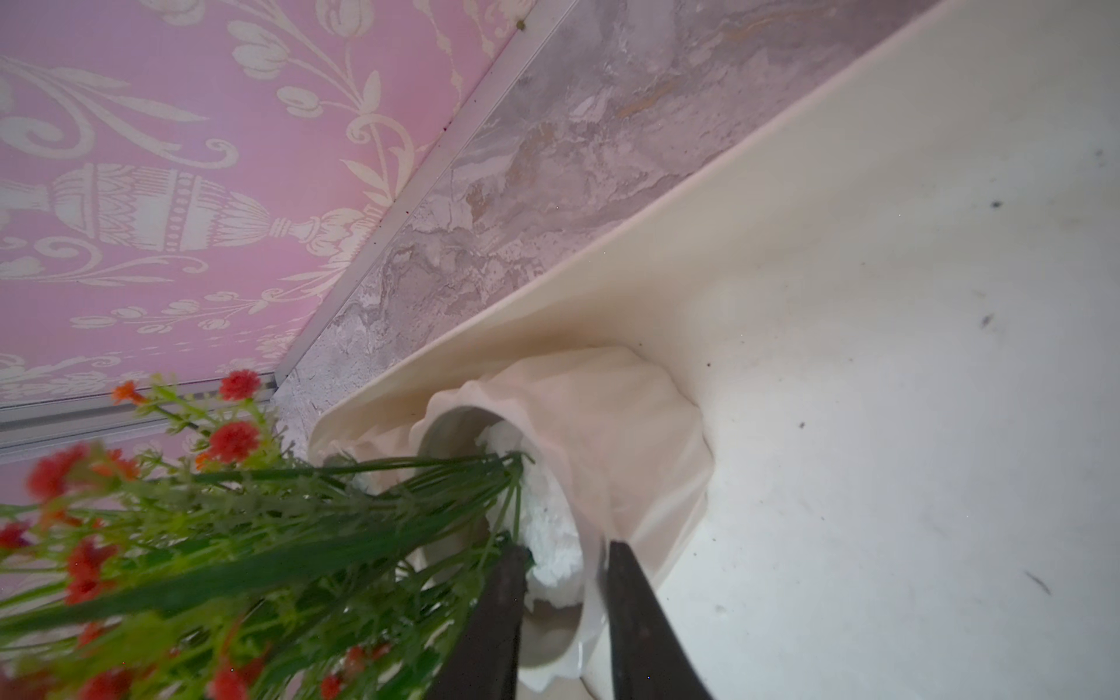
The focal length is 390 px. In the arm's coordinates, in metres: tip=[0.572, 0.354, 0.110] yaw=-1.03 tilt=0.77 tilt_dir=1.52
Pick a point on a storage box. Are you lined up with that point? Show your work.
Storage box: at (849, 290)
Spot straight below the gripper: (572, 560)
Error right in the image: about 0.049 m
Error up in the image: about 0.064 m
Image right, in the arm's axes = (cos(yaw), sin(yaw)) = (cos(-1.03), sin(-1.03)) = (0.515, -0.857)
Image up, in the arm's axes = (-sin(yaw), cos(yaw)) = (0.857, 0.515)
Move = error right * image right + error up * image up = 0.049 * (0.515, -0.857) + 0.064 * (0.857, 0.515) = (0.080, -0.009) m
Goal = tip + move = (0.572, 0.354) + (0.080, -0.009) = (0.652, 0.345) m
Length of the move = sqrt(0.080^2 + (-0.009)^2) = 0.081 m
Lined up (within 0.02 m)? 0.081 >= 0.02, so no
